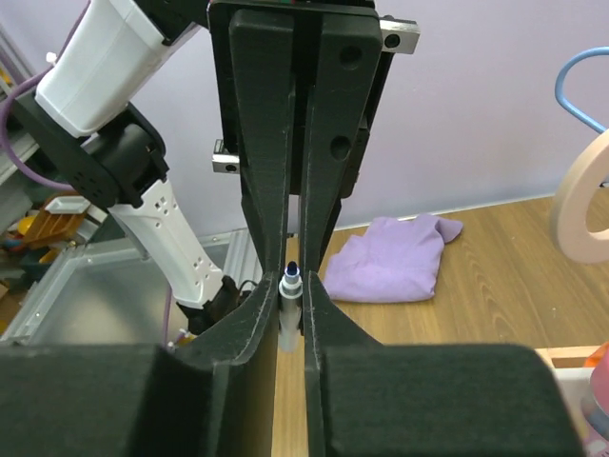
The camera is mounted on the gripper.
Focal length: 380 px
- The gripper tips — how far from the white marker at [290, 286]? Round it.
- 1 centimetre.
